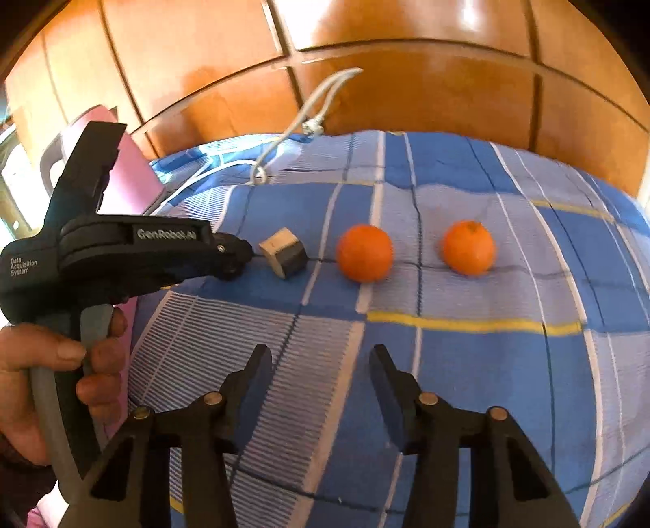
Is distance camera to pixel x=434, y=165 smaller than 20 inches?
Yes.
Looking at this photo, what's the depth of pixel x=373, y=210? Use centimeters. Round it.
20 centimeters.
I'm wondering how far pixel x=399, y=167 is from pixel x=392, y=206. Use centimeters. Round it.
9 centimeters.
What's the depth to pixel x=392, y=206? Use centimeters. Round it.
20 centimeters.
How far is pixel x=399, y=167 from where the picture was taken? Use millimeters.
255 millimeters.
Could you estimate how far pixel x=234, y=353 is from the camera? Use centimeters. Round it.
15 centimeters.
